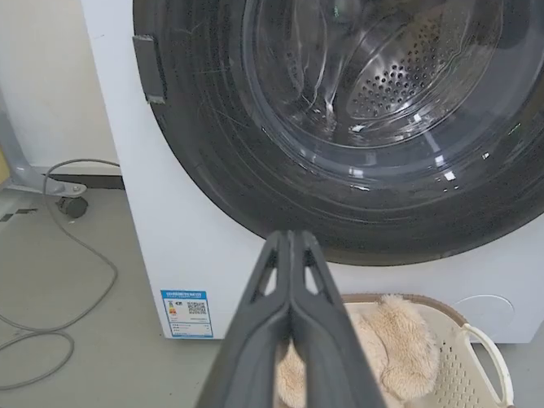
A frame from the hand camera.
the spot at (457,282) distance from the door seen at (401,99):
28 centimetres.
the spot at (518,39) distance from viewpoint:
41 centimetres.
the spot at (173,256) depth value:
57 centimetres.
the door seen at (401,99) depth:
48 centimetres.
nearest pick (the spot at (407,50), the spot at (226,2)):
The spot at (226,2).
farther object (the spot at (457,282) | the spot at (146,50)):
The spot at (457,282).
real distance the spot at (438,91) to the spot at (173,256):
41 centimetres.
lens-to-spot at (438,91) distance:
46 centimetres.
